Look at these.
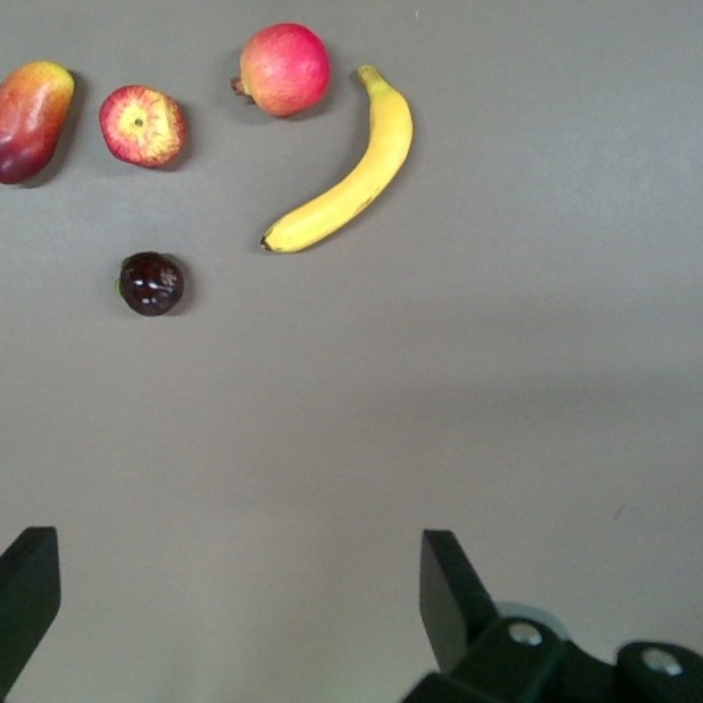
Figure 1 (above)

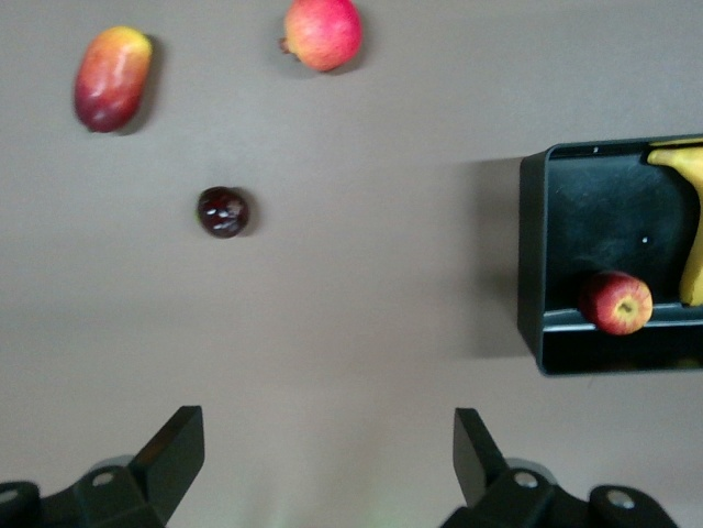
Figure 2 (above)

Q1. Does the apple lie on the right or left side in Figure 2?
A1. Right

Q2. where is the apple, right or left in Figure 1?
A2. Left

